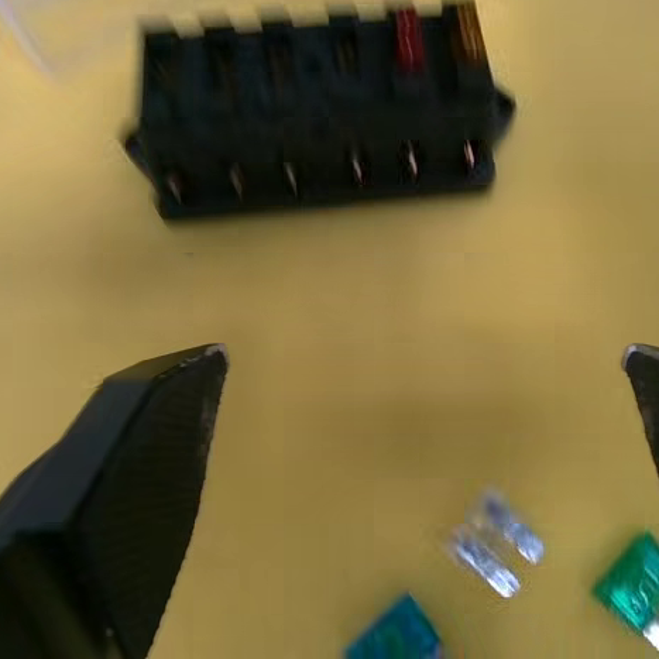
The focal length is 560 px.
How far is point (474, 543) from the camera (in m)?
0.117
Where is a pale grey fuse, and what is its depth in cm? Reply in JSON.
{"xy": [483, 562], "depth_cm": 11.6}
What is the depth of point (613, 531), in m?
0.116
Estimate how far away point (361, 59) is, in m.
0.136
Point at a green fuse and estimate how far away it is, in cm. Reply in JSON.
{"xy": [645, 590], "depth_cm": 11.2}
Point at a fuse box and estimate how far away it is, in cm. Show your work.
Location: (319, 116)
Edges: (309, 20), (327, 207)
Apparent size = sqrt((327 - 309)^2 + (207 - 20)^2) = 188 px
Real size: about 4.7 cm
Distance = focal length * real size / apparent size = 560 * 4.7 / 188 = 14.0 cm
